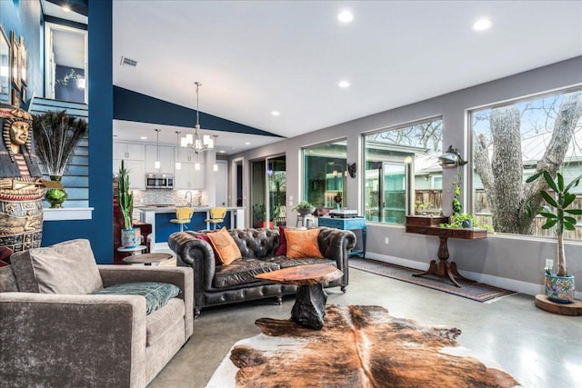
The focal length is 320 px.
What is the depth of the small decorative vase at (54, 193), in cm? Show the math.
Endpoints: (56, 175), (56, 208)
Physical size ≈ 32.5 cm
Size in pixels = 208 - 175 = 33 px
Distance = focal length · physical size / size in pixels = 320 · 32.5 / 33 = 315.2 cm
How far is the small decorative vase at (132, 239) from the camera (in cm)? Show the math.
Endpoints: (132, 227), (132, 248)
Physical size ≈ 22.5 cm
Size in pixels = 248 - 227 = 21 px
Distance = focal length · physical size / size in pixels = 320 · 22.5 / 21 = 342.9 cm
